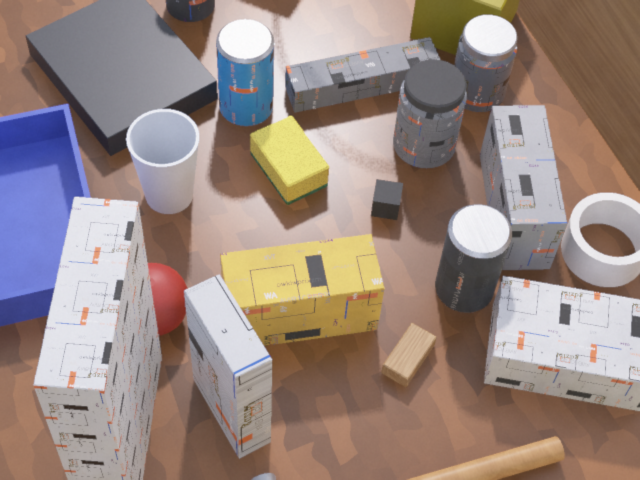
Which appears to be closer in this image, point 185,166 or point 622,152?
point 185,166

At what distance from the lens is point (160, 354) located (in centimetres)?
126.6

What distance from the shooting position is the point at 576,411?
1.266 metres

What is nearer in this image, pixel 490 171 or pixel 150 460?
pixel 150 460

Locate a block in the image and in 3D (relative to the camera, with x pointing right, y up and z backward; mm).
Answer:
(408, 354), at (93, -121, -1270)

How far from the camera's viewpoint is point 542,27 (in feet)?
6.060

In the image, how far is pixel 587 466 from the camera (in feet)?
4.045

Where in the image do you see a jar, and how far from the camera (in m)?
(486, 60), 1.394 m

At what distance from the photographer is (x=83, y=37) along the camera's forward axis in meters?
1.468

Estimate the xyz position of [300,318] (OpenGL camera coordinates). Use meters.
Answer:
(-0.020, -0.082, -1.254)

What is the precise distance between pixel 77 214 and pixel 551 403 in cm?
54.8

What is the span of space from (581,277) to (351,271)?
0.283 metres

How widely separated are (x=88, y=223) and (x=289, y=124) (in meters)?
0.435

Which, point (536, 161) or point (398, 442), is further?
point (536, 161)

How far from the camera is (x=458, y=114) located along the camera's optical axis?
135.4 centimetres

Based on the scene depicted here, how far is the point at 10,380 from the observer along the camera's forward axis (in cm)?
125.8

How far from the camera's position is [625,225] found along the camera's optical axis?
1.379 metres

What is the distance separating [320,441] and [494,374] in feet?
0.638

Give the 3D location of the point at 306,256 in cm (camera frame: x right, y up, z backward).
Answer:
(-1.4, -1.7, -124.9)
